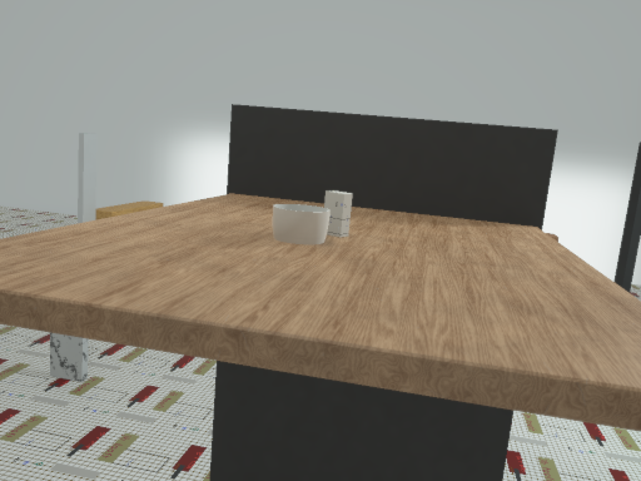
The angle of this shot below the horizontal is 10°.
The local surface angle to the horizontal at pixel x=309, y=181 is 90°.
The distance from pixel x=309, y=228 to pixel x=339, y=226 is 0.099 m.
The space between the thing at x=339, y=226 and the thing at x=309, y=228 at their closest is 0.035 m.
